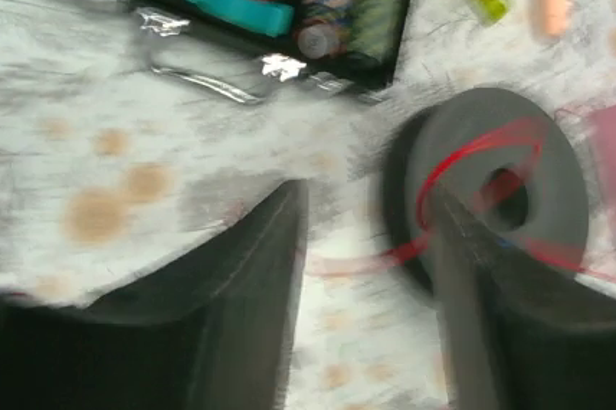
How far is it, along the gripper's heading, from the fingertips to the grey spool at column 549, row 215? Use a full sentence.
The forward offset of the grey spool at column 549, row 215 from the gripper's fingertips along the approach axis is 179 millimeters.
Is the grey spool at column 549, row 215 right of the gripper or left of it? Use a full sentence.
Horizontally, the grey spool at column 549, row 215 is offset from the gripper to the right.
